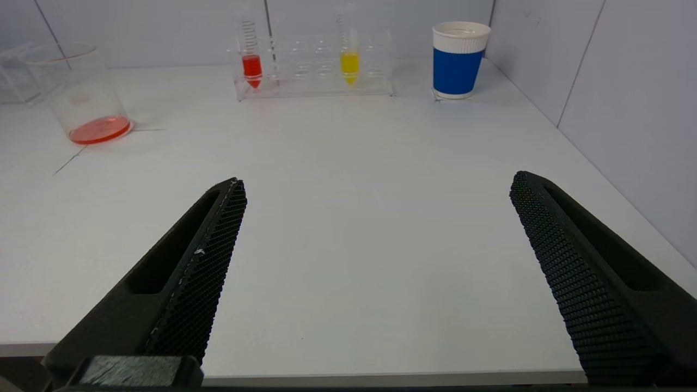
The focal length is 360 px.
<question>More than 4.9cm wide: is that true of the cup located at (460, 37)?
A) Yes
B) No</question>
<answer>A)</answer>
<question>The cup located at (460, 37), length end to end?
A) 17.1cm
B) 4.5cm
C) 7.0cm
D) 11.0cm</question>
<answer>D)</answer>
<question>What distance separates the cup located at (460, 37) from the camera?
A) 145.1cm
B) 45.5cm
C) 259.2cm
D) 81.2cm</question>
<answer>B)</answer>
